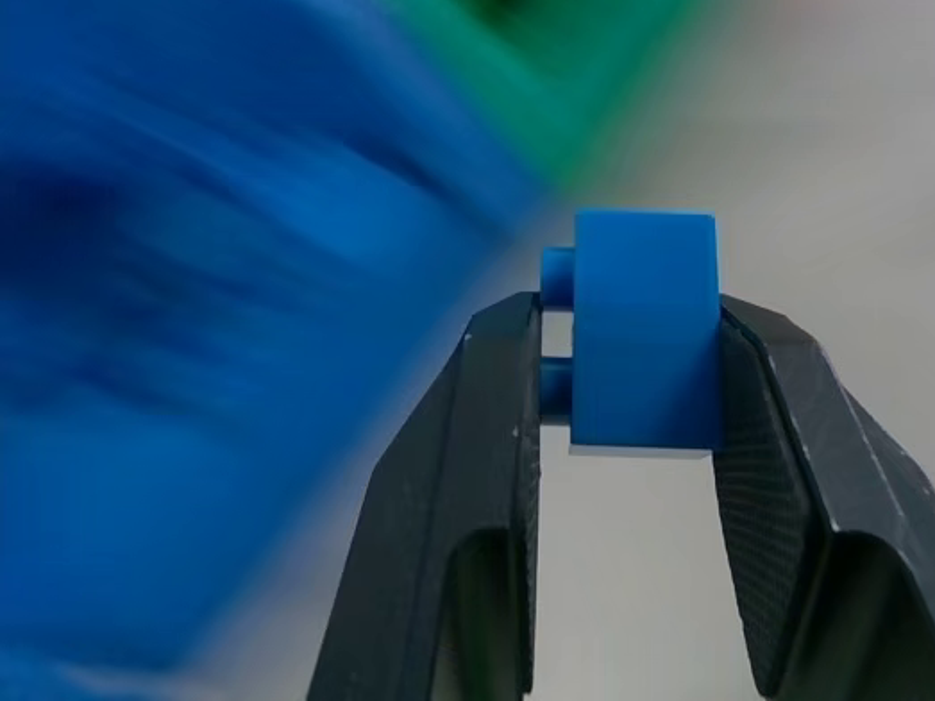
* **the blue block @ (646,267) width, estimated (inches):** 0.7
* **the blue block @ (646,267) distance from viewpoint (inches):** 3.4
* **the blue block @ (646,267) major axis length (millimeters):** 29
